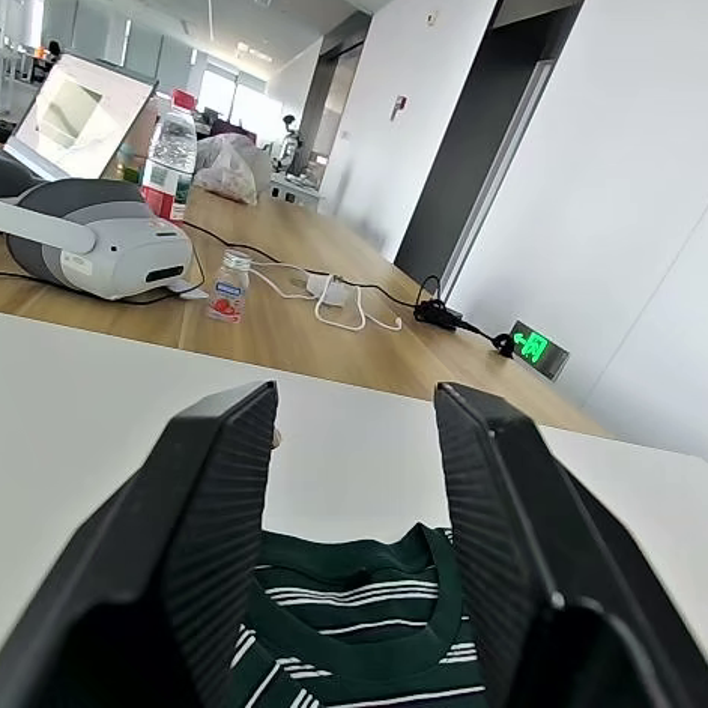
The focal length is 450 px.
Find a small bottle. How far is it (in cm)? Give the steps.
Location: (232, 284)
Edge pixels: (223, 320), (239, 254)
Size in the image = √((239 − 223)² + (320 − 254)²) = 68 px
Actual size ≈ 7.7 cm
Distance = focal length × actual size / size in the image = 450 × 7.7 / 68 = 51.0 cm
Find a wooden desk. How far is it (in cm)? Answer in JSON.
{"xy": [337, 340], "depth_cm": 61.4}
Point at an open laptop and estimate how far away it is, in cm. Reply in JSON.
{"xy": [81, 113], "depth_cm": 79.9}
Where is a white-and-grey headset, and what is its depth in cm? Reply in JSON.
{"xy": [66, 235], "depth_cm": 39.5}
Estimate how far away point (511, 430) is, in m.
0.071
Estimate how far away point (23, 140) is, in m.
0.854
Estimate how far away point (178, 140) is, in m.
0.620
